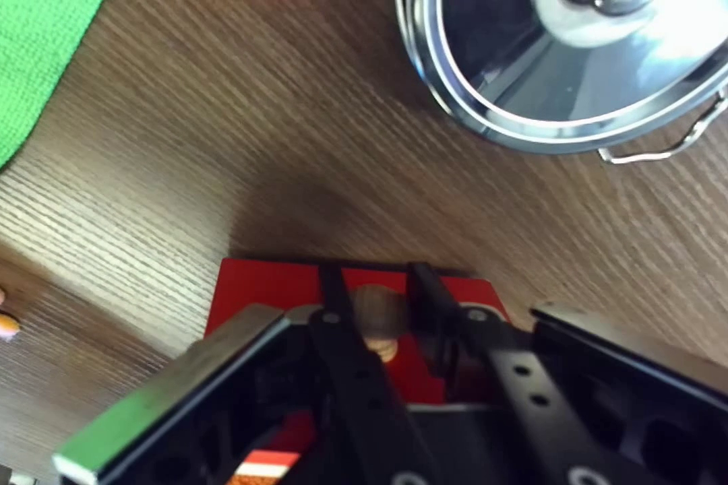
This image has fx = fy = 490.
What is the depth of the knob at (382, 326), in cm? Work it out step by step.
Real span ≈ 2.5 cm
Edge pixels: (376, 285), (387, 361)
Span in the image = √((387 − 376)² + (361 − 285)²) = 77 px
Distance from the camera = focal length × real span ÷ span in the image = 490 × 2.5 ÷ 77 = 15.9 cm
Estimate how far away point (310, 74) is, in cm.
17.5
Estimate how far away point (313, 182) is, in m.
0.199
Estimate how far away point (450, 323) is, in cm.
12.5
